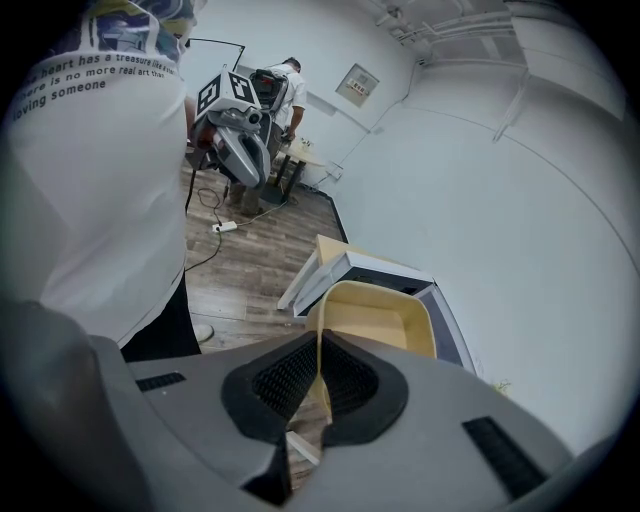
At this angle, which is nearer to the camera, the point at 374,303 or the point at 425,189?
the point at 374,303

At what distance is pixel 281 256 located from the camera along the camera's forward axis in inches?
56.83

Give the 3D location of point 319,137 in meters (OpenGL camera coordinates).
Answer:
(-0.019, 1.894, -2.080)

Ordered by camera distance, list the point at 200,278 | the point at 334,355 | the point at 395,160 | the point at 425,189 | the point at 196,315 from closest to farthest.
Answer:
the point at 334,355, the point at 196,315, the point at 200,278, the point at 425,189, the point at 395,160

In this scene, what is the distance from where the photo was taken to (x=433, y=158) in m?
1.157

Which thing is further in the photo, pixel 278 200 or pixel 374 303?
pixel 278 200

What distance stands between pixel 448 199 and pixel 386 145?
130.6 centimetres

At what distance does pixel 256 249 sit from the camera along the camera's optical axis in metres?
1.332

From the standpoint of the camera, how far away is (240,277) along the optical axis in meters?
1.095

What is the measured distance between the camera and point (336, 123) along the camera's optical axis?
6.343ft

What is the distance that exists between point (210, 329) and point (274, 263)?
751 mm

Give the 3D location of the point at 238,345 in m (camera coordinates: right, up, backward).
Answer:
(-0.523, -0.579, -0.808)

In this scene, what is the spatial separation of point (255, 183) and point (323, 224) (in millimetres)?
2060

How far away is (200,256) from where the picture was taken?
1001 mm

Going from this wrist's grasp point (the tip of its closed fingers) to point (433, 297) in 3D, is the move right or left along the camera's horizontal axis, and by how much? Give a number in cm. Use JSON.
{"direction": "right", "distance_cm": 36.0}

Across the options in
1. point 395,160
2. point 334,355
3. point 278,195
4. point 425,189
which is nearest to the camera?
point 334,355

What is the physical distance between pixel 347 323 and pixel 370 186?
2.125 m

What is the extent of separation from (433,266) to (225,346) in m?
1.604

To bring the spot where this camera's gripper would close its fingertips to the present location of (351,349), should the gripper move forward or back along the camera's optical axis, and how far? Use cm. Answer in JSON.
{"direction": "back", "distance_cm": 2.3}

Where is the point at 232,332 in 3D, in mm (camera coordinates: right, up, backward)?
(-573, -506, -838)

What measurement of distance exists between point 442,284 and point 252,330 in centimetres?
142.5

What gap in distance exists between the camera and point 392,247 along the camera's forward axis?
4.760 feet

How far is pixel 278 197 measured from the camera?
2001mm

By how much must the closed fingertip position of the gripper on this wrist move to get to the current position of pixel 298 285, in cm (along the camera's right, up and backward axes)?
(-12.6, -13.2, -78.5)

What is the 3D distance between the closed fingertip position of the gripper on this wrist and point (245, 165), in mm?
201

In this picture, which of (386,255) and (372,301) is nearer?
(372,301)

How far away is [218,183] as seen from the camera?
61.64 inches
